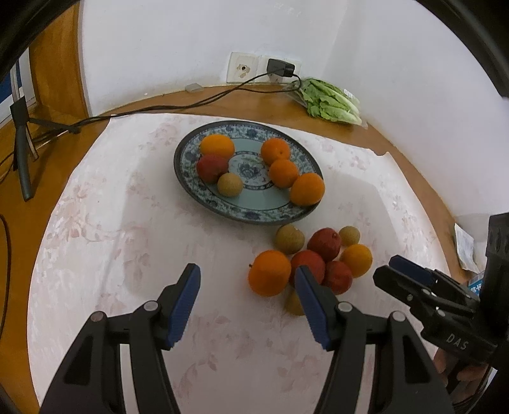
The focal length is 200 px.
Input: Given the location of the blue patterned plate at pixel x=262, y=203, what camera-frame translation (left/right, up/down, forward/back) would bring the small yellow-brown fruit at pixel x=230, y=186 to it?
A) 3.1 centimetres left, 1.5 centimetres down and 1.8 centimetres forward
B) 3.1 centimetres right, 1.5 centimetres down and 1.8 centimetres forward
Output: B
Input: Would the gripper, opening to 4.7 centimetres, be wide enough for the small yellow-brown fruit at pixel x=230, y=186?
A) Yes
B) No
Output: A
